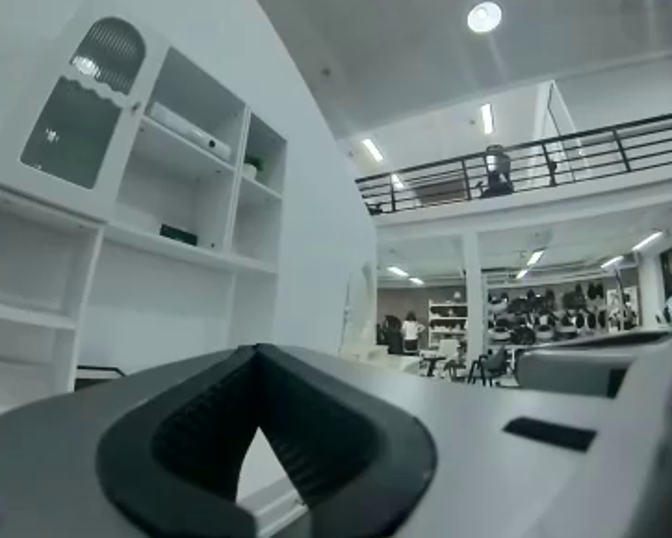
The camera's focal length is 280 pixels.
Prompt: Camera-to-point at (x=260, y=88) range?
A) 293.1 cm B) 614.1 cm C) 139.9 cm
Response: C) 139.9 cm

Prompt: Depth estimate for the point at (x=219, y=64), please.
A) 25.2 cm B) 52.0 cm C) 107.3 cm
Response: C) 107.3 cm

Prompt: How much distance separates the camera from the point at (x=498, y=312)?
A) 397.7 cm B) 244.6 cm C) 646.7 cm
Response: A) 397.7 cm

Prompt: What's the z-distance of the point at (x=23, y=294) from the camera?
A) 91.5 cm B) 188.2 cm C) 44.5 cm D) 387.3 cm
Response: C) 44.5 cm

Prompt: Next, the distance between the point at (x=219, y=64) and the point at (x=132, y=364).
A) 206.7 cm B) 97.0 cm C) 301.7 cm D) 141.6 cm
Response: D) 141.6 cm

Prompt: Relative to the camera, is the point at (x=336, y=210) nearer than the point at (x=132, y=364)?
A) Yes B) No
Response: B) No

